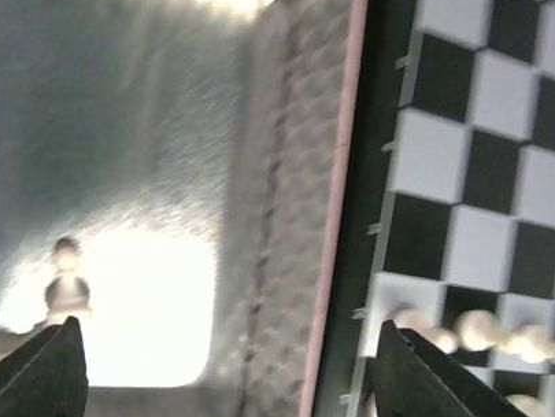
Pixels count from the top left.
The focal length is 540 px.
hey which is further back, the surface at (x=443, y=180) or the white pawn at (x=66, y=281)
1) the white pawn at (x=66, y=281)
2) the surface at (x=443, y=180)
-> 2
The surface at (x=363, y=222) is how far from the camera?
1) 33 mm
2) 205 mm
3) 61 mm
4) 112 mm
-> 2
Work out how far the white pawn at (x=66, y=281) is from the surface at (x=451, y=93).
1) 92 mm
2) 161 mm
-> 2
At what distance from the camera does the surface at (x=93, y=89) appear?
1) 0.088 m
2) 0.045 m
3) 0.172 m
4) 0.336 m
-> 3
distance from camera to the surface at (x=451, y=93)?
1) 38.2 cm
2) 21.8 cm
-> 2
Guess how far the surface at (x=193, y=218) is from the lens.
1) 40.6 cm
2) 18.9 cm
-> 2
